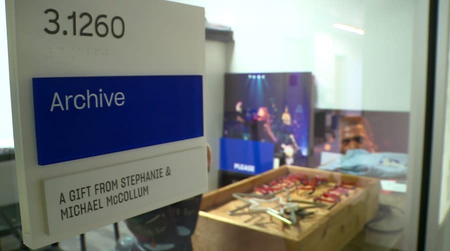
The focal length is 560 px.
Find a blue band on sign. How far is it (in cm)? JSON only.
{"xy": [114, 114], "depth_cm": 57.5}
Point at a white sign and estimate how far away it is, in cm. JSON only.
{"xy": [120, 189], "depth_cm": 59.3}
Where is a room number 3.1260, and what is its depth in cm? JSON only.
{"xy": [86, 24], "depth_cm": 55.2}
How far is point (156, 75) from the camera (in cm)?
61.9
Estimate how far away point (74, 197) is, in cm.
55.2
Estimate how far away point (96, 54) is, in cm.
56.5
